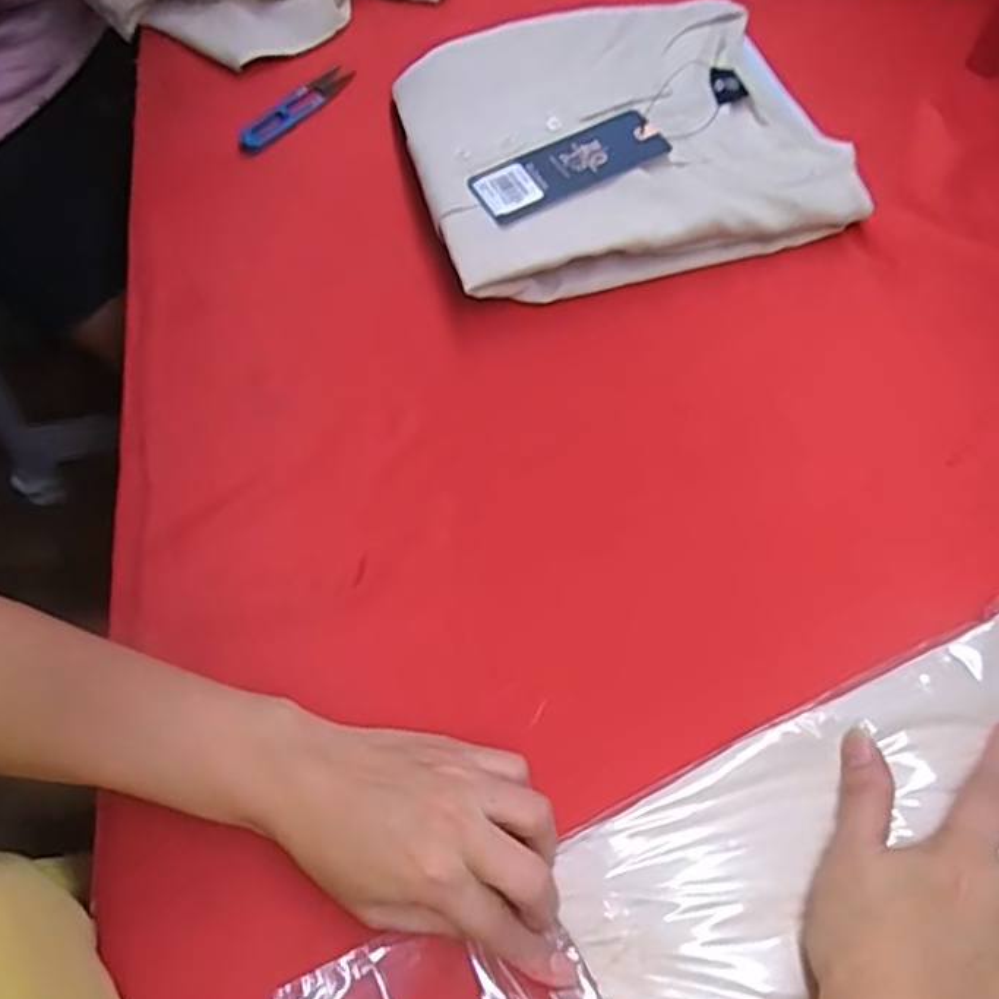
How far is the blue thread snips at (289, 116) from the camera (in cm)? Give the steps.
Endpoints: (239, 151), (347, 71)
Real size ≈ 9.5 cm
Size in pixels = √((347 - 239)² + (151 - 71)²) = 134 px
Focal length ≈ 840 px
Depth = focal length · real size / size in pixels = 840 · 9.5 / 134 = 59.6 cm
